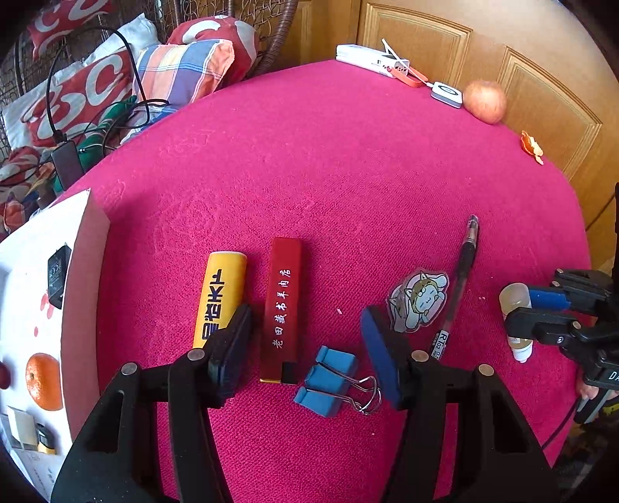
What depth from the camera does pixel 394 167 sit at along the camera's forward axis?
0.634 ft

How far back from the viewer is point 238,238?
150mm

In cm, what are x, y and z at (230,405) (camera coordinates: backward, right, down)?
(-9.9, -3.8, 7.7)

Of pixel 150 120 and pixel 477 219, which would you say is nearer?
pixel 477 219

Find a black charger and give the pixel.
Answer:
[58,275]

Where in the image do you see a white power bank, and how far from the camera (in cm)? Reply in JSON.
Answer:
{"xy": [371, 60], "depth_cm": 34.7}

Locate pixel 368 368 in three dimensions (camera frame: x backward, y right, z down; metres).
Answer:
(-0.111, 0.032, 0.060)

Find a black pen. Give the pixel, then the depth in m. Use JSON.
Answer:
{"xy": [460, 279], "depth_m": 0.130}

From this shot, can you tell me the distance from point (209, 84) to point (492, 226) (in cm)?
40.6

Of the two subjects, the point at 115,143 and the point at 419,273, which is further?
the point at 115,143

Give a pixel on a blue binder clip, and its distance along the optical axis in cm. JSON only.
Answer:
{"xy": [329, 381], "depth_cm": 9.9}

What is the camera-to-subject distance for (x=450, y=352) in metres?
0.11

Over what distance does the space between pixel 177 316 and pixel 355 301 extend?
0.10 meters

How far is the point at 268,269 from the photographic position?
0.459 feet

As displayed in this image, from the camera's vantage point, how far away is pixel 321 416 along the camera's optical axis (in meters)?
0.10

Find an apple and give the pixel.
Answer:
(486, 101)

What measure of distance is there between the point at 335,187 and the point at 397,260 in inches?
2.85

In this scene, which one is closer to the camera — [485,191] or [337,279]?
[337,279]

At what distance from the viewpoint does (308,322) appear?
0.407 feet

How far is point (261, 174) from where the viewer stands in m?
0.18

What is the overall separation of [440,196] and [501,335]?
0.405 ft

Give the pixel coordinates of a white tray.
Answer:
[83, 286]

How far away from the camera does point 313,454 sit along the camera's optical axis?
8.7 centimetres
